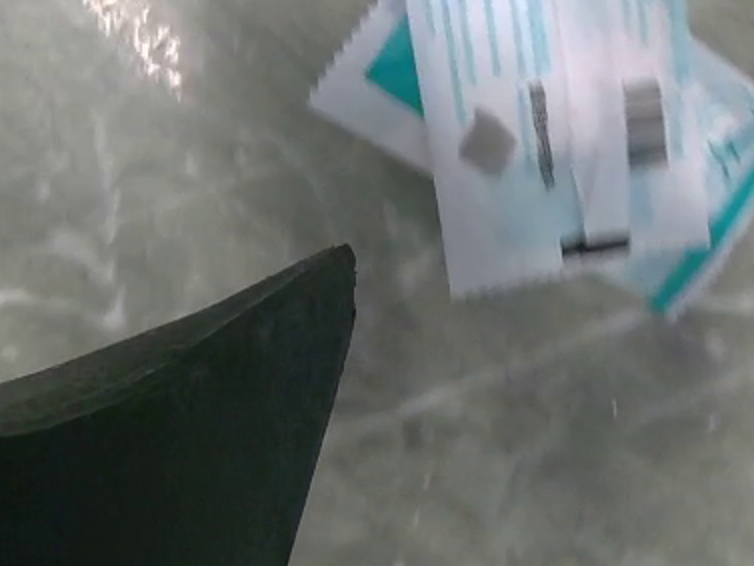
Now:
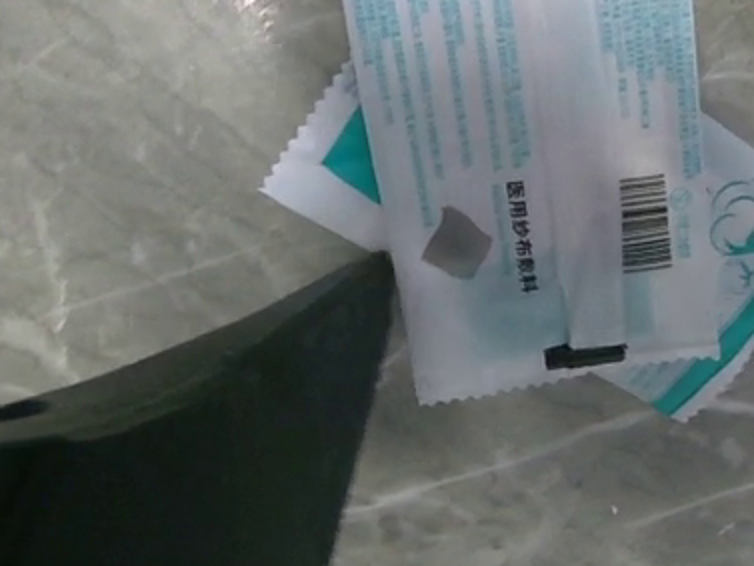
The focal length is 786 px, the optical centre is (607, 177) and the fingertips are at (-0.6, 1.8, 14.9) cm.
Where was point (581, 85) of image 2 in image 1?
[591, 4]
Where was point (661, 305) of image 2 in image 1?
[659, 200]
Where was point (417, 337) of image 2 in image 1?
[450, 231]
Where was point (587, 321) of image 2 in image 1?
[597, 213]
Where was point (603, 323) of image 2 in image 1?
[611, 216]
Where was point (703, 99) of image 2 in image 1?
[689, 20]
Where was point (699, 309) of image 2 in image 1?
[691, 204]
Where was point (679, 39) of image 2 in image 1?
out of view
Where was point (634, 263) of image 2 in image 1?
[637, 162]
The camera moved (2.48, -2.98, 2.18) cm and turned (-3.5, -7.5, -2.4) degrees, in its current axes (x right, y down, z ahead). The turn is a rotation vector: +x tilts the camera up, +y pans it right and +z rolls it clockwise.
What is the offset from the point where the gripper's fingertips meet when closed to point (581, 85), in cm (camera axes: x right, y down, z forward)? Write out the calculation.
In image 1: (591, 4)
Lens distortion: small
Corrected for the turn = (591, 4) rotated by (3.5, 7.5, 2.4) degrees = (703, -47)
Disparity in y = -47 − 85 = -132 px
Pixels from centre = -47 − 177 = -224 px
Depth = (focal length × move down − pixels from centre × move ahead) / disparity = (786 × (-2.98) − (-224) × 2.18) / (-132) = (-2342.28 − (-488.32)) / (-132) = -1853.96 / (-132) = 14.0 cm
Right of the camera = (x − centre x) × depth / focal length = (581 − 607) × 14.0 / 786 = -0.5 cm
Down from the camera = (y − centre y) × depth / focal length = (85 − 177) × 14.0 / 786 = -1.6 cm
From the fingertips = (right, down, depth) − fingertips = (-0.5, -1.6, 14.0) − (-0.6, 1.8, 14.9) = (0.1, -3.4, -0.9) cm
Would closing now pinch that exact spot? no
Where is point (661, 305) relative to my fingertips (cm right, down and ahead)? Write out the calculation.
In image 1: (659, 200)
Lens distortion: small
Corrected for the turn = (659, 200) rotated by (3.5, 7.5, 2.4) degrees = (764, 156)
Disparity in y = 156 − 305 = -149 px
Pixels from centre = 156 − 177 = -21 px
Depth = (focal length × move down − pixels from centre × move ahead) / disparity = (786 × (-2.98) − (-21) × 2.18) / (-149) = (-2342.28 − (-45.78)) / (-149) = -2296.5 / (-149) = 15.4 cm
Right of the camera = (x − centre x) × depth / focal length = (661 − 607) × 15.4 / 786 = 1.1 cm
Down from the camera = (y − centre y) × depth / focal length = (305 − 177) × 15.4 / 786 = 2.5 cm
From the fingertips = (right, down, depth) − fingertips = (1.1, 2.5, 15.4) − (-0.6, 1.8, 14.9) = (1.7, 0.7, 0.5) cm
Would closing now pinch that exact spot? yes
